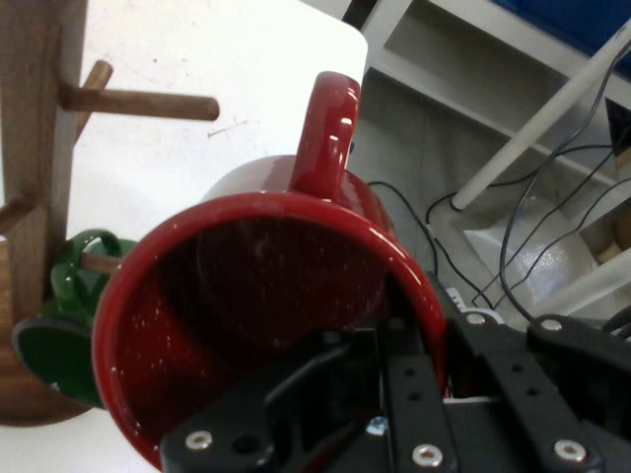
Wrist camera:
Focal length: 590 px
For the surface at (468, 196) versus the bare peg at pixel (139, 101), the deeper object is the surface at (468, 196).
The Euclidean distance from the surface at (447, 332) to the bare peg at pixel (139, 101) measures one hundred fifty-five millimetres.
The camera depth at the surface at (273, 289) is two hundred twenty-nine millimetres.
The nearer to the camera, of the surface at (71, 24) and the surface at (447, 332), is the surface at (447, 332).
As far as I can tell, the surface at (481, 143) is one thousand seven hundred twenty-two millimetres from the camera.
